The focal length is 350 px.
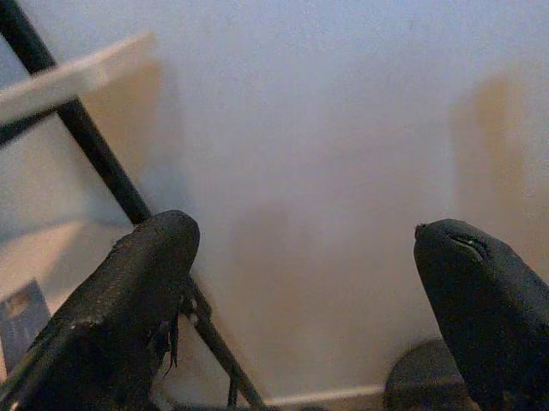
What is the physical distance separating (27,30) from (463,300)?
0.49m

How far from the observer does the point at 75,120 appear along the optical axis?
442 millimetres

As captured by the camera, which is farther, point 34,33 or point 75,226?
point 75,226

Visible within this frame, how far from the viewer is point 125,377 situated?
6.5 centimetres

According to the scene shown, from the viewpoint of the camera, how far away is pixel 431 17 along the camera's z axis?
0.38 metres

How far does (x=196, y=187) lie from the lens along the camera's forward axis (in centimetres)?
51.3

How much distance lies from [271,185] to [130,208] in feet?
0.68

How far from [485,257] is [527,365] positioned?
0.02 m

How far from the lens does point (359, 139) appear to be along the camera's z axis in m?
0.47

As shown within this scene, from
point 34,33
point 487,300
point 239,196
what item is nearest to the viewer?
point 487,300

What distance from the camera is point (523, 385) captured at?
61 millimetres

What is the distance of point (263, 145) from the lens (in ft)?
1.56

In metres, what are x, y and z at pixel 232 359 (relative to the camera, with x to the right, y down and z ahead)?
(-0.092, 0.318, 0.717)

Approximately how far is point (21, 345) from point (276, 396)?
633 mm

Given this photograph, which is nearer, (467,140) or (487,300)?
(487,300)

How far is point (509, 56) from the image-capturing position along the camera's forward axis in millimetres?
401

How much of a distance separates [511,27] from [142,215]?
0.52 m

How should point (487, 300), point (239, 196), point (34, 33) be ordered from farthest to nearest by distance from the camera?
point (239, 196)
point (34, 33)
point (487, 300)

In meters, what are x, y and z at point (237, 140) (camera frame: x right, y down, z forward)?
(-0.054, -0.086, 0.472)

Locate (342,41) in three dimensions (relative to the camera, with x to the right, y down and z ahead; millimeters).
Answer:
(75, -188, 401)

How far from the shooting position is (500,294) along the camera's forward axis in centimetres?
6.6

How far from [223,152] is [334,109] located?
0.16 metres
